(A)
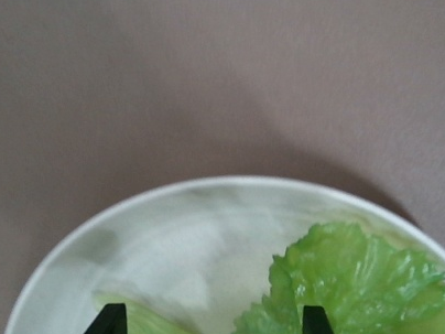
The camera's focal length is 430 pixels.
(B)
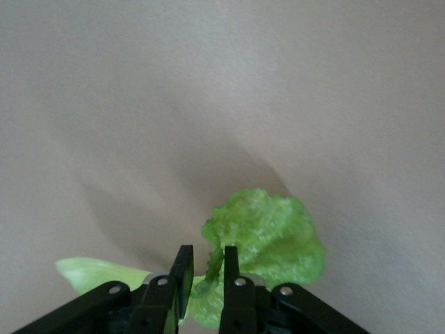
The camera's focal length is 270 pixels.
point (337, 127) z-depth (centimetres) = 18.7
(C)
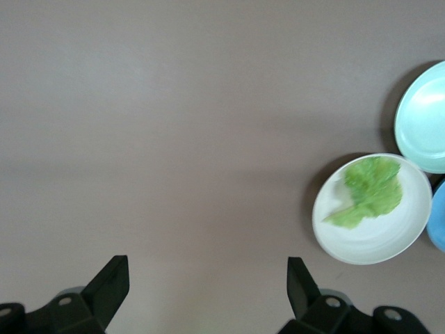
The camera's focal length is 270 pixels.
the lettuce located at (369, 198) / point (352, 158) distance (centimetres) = 8.3
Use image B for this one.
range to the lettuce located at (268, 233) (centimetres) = 16.9
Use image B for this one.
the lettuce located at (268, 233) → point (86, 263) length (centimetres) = 15.7
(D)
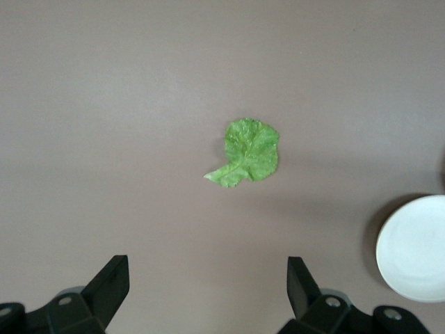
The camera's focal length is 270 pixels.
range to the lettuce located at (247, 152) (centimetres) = 54.8
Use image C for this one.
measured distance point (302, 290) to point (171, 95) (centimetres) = 41.6
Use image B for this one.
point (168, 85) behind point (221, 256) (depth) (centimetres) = 3.3
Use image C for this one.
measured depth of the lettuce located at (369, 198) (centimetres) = 51.2
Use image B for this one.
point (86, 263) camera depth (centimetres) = 22.3
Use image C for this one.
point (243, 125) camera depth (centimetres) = 48.7
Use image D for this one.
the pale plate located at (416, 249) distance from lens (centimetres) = 55.9
